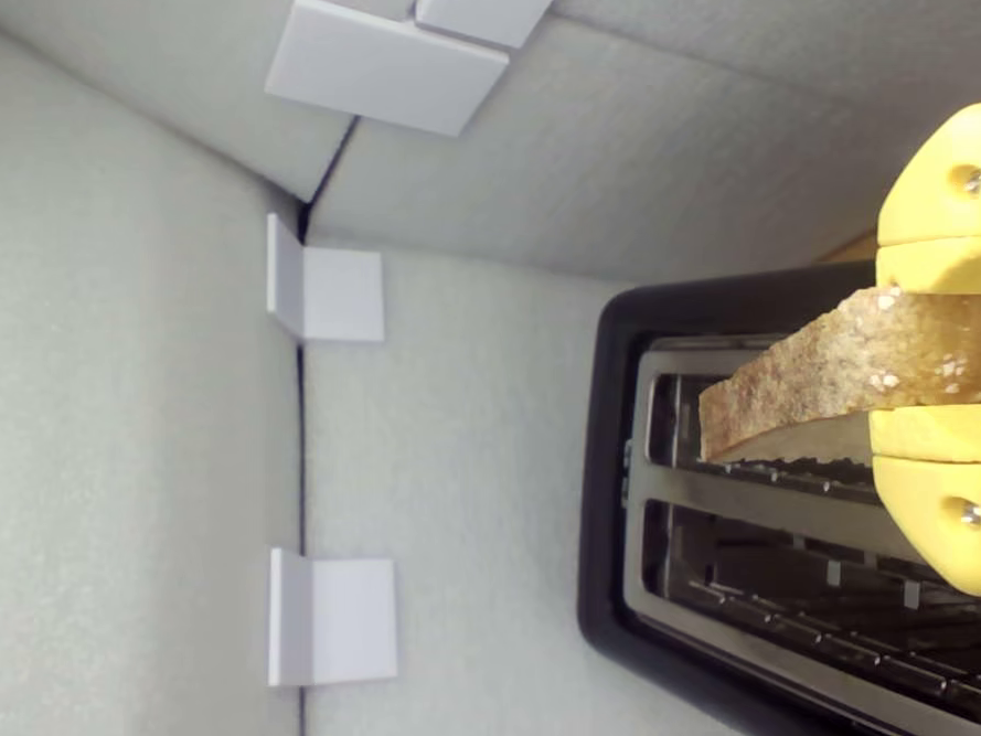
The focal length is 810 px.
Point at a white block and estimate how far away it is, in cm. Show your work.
Pixel: (362, 63)
Edges: (280, 42), (485, 95)
Size in the image = √((485 − 280)² + (95 − 42)²) = 212 px
Real size ≈ 12.1 cm
Depth = focal length × real size ÷ size in the image = 810 × 12.1 ÷ 212 = 46.2 cm
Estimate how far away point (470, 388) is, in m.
0.613
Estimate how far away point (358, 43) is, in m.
0.443
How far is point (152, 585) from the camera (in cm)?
37.7
